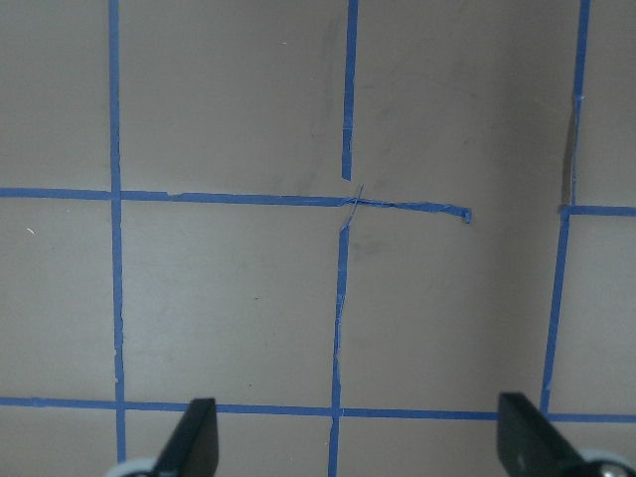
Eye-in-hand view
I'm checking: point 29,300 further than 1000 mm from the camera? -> No
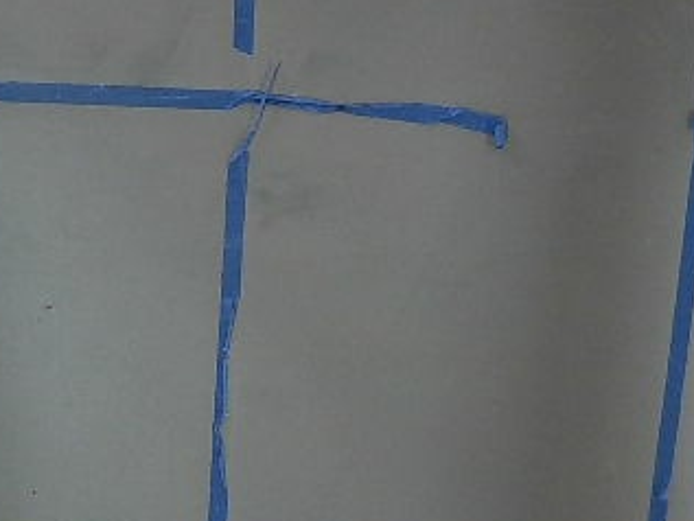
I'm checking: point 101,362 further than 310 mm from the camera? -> Yes
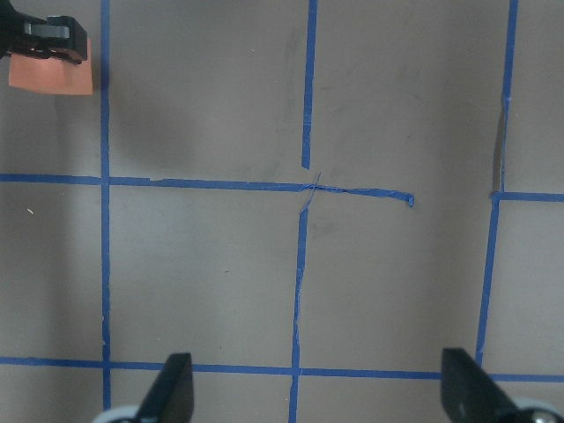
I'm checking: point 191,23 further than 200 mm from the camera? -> Yes
